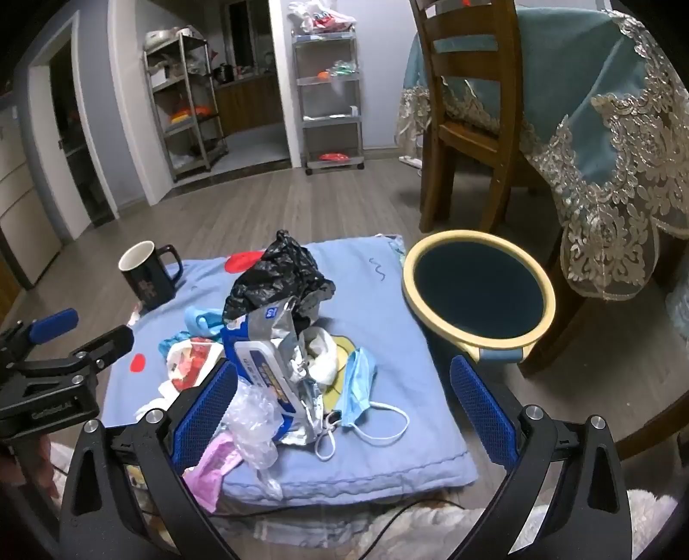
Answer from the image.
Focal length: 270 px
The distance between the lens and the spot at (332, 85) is 120.1 centimeters.
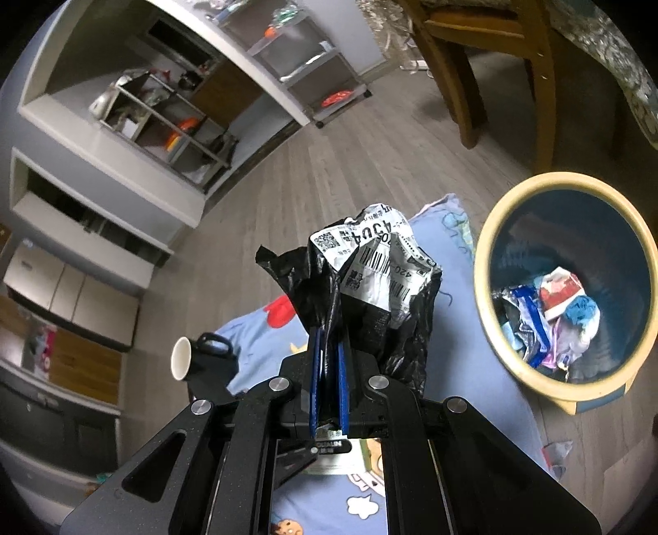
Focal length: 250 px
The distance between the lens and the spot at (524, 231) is 26.6 centimeters.
